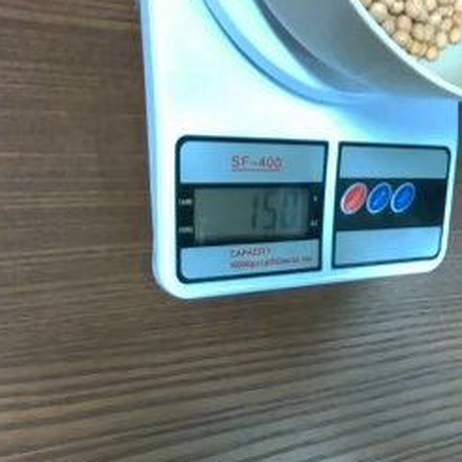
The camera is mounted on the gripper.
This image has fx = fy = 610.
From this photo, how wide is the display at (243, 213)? Something like 2.1 cm.
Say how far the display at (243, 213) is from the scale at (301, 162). They're about 3.3 cm apart.
